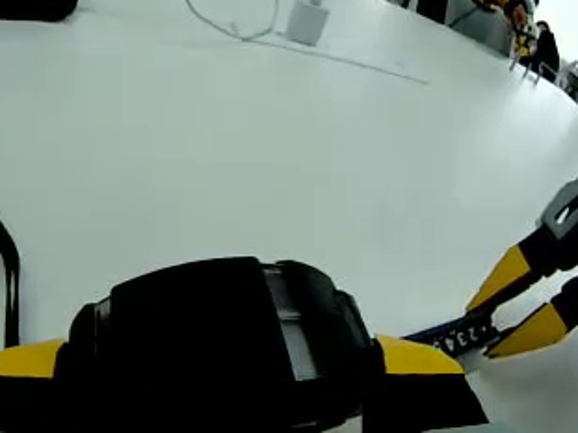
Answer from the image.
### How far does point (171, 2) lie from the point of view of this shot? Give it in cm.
46.1 centimeters.

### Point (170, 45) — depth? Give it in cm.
Close to 36.3 centimeters.

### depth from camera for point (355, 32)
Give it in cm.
That's 64.8 centimeters.

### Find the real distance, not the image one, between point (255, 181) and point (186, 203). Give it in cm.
I'd say 5.4 centimeters.

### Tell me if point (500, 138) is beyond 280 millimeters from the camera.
yep

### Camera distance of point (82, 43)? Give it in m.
0.310 meters, roughly.

